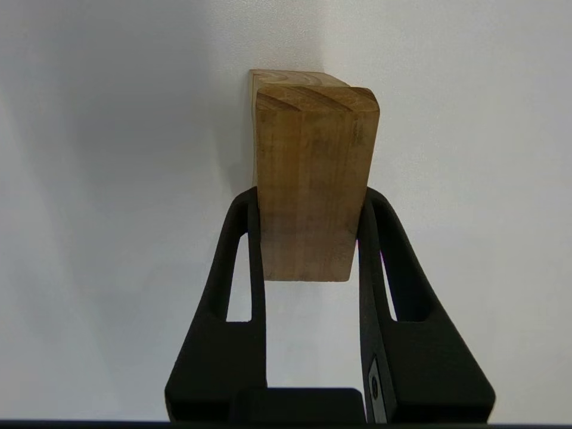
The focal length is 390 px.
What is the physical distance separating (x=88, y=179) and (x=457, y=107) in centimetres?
17.9

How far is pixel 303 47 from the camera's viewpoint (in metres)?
0.164

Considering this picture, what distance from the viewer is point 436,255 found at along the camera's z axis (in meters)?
0.234

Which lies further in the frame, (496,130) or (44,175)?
(496,130)

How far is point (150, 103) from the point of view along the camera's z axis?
0.158m

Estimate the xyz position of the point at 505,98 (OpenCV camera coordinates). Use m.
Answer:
(0.111, -0.059, 0.199)

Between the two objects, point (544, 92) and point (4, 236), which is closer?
point (4, 236)

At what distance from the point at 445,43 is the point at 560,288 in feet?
0.657

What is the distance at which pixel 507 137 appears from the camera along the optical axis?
21.0 cm

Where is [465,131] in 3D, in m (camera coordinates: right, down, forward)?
(0.092, -0.042, 0.202)

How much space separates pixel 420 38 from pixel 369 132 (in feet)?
0.296

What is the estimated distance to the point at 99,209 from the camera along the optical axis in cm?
17.1

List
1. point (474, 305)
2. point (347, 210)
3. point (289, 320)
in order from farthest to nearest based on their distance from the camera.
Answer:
point (474, 305)
point (289, 320)
point (347, 210)

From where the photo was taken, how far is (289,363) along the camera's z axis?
0.243 metres

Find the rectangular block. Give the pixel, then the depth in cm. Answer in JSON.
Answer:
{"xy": [312, 178], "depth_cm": 12.2}

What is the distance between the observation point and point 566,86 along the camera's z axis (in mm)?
204

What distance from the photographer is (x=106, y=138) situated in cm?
15.9
